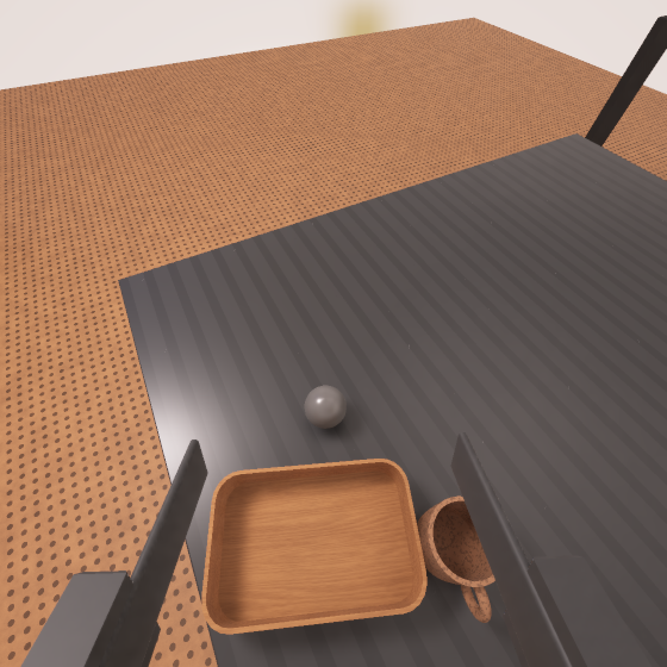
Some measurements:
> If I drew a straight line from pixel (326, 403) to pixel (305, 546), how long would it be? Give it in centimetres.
16.2cm
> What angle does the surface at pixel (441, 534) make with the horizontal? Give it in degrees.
0 degrees
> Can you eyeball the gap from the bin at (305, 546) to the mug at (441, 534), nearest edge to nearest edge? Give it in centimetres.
0.5cm
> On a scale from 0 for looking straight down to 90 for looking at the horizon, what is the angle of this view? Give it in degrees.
34 degrees
